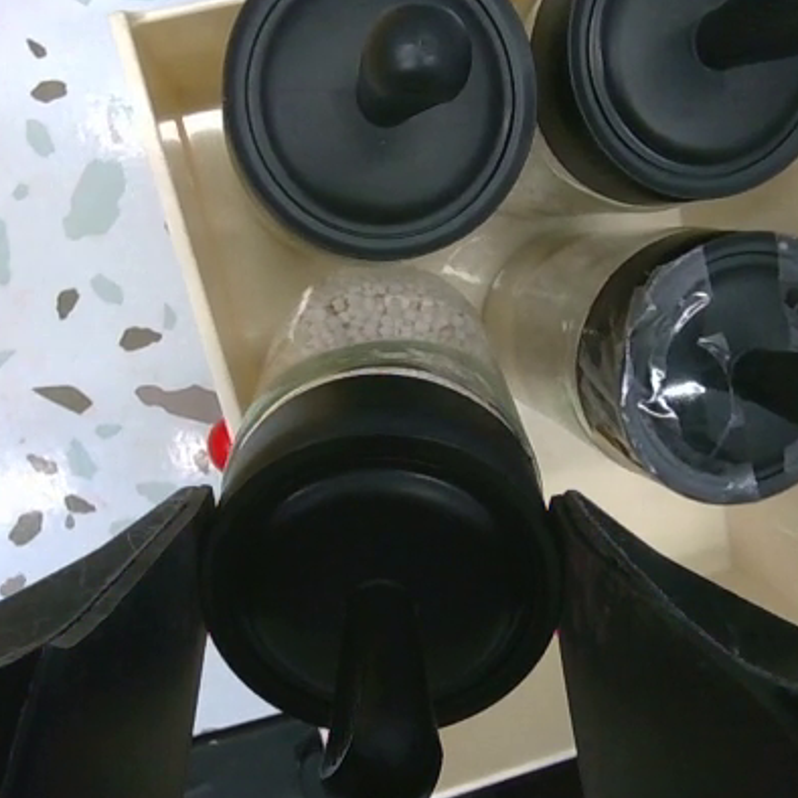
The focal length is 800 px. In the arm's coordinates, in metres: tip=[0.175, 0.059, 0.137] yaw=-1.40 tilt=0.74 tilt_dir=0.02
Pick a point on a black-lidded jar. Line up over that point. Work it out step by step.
Black-lidded jar: at (381, 84)
Spot straight below the gripper: (383, 511)
Offset right in the picture ≈ -0.002 m
Offset up in the picture ≈ 0.072 m
Picture right, in the arm's axes = (cos(yaw), sin(yaw)) = (cos(-1.40), sin(-1.40)) = (0.170, -0.985)
Picture up, in the arm's axes = (-sin(yaw), cos(yaw)) = (0.985, 0.170)
Move = offset right × picture right + offset up × picture up = -0.002 × (0.170, -0.985) + 0.072 × (0.985, 0.170) = (0.071, 0.014) m
New position = tip + move = (0.175, 0.059) + (0.071, 0.014) = (0.246, 0.073) m
Distance to move = √(0.071² + 0.014²) = 0.072 m
Lined up before moving (within 0.02 m)? 0.072 ≥ 0.02, so no
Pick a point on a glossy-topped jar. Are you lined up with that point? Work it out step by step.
Glossy-topped jar: at (381, 574)
Spot straight below the gripper: (383, 511)
Offset right in the picture ≈ -0.004 m
Offset up in the picture ≈ -0.002 m
Picture right, in the arm's axes = (cos(yaw), sin(yaw)) = (cos(-1.40), sin(-1.40)) = (0.170, -0.985)
Picture up, in the arm's axes = (-sin(yaw), cos(yaw)) = (0.985, 0.170)
Move = offset right × picture right + offset up × picture up = -0.004 × (0.170, -0.985) + (-0.002) × (0.985, 0.170) = (-0.003, 0.004) m
New position = tip + move = (0.175, 0.059) + (-0.003, 0.004) = (0.172, 0.063) m
Distance to move = √((-0.003)² + 0.004²) = 0.005 m
Lined up (within 0.02 m)? 0.005 < 0.02, so yes
